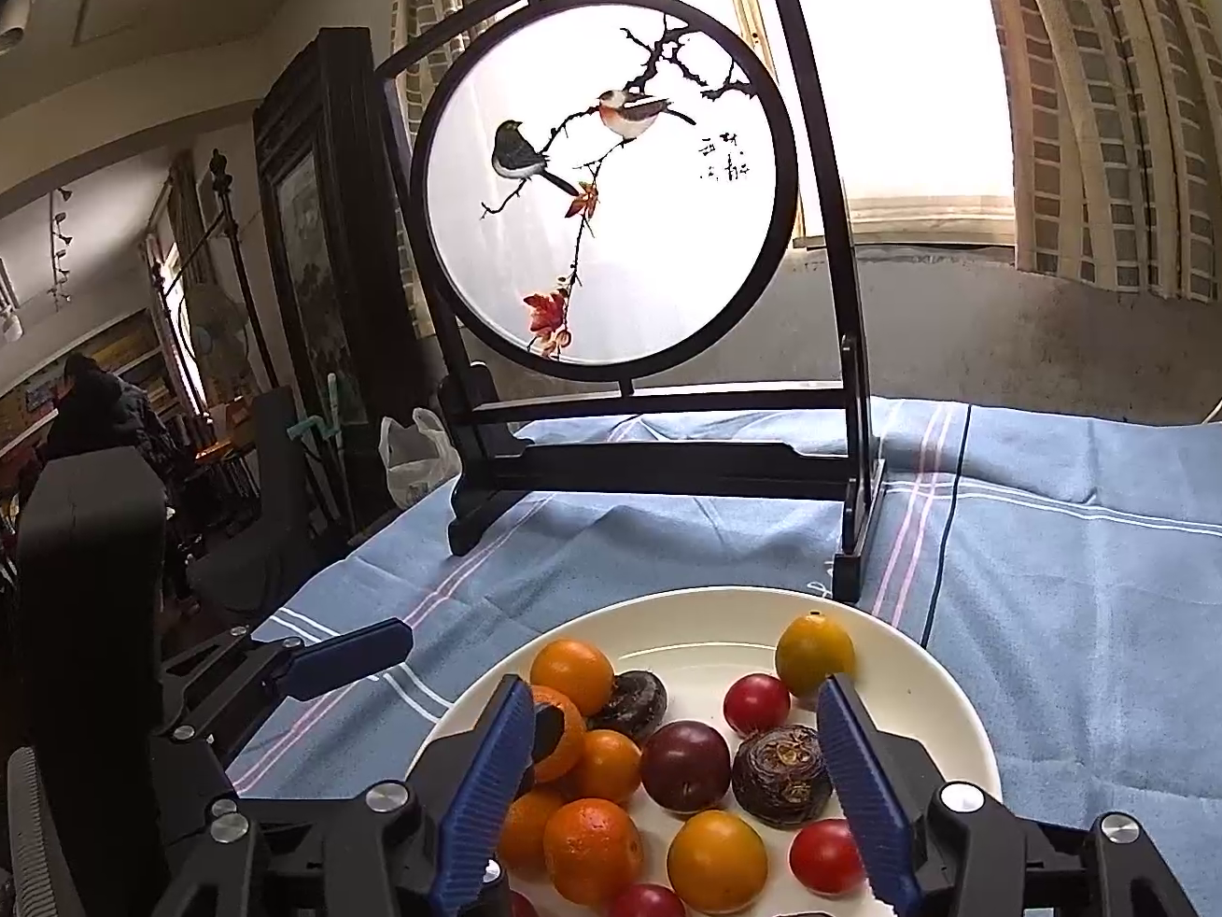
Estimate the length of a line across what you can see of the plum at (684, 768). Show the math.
Real size ~ 3.7 cm
Edge pixels: (640, 768), (731, 768)
Size in pixels = 731 - 640 = 91 px
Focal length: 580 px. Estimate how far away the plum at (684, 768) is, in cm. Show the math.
Distance = focal length * real size / size in pixels = 580 * 3.7 / 91 = 23.6 cm
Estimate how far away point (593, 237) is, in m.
0.36
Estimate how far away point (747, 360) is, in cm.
111.4
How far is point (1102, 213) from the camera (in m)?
0.52
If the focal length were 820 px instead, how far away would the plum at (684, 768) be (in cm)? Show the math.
Distance = focal length * real size / size in pixels = 820 * 3.7 / 91 = 33.3 cm
